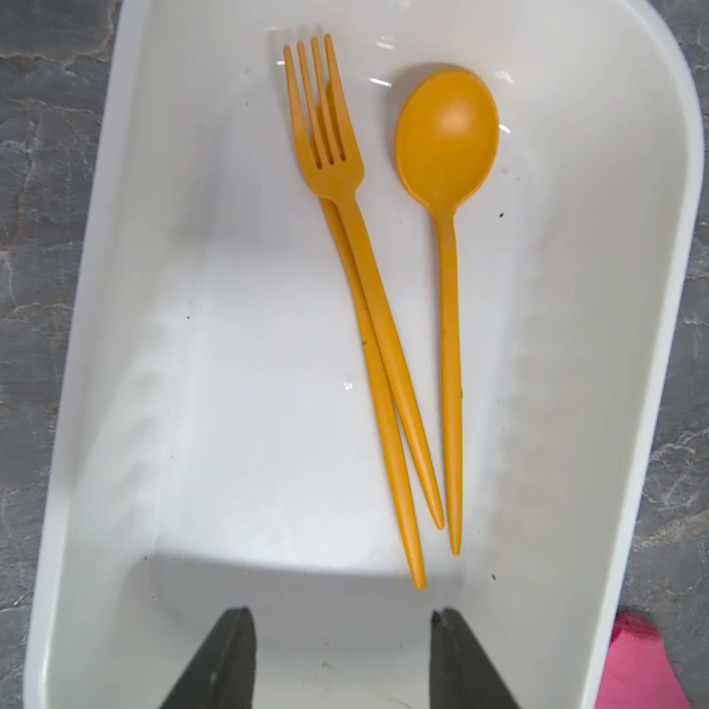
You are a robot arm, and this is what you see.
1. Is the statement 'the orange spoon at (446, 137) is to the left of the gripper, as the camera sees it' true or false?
false
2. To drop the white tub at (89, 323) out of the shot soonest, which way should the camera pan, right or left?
right
